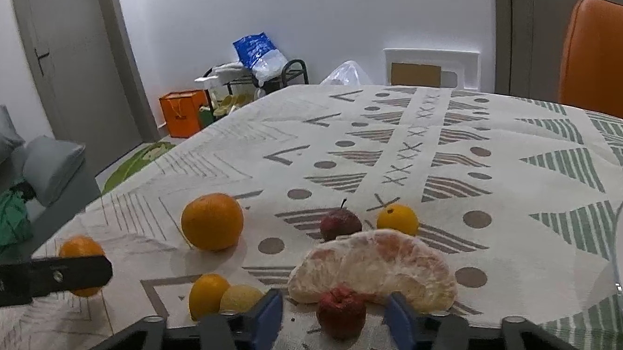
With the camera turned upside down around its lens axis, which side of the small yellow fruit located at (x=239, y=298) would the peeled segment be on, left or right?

left

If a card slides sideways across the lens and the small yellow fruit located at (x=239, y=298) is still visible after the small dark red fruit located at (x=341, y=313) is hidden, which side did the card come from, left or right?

right

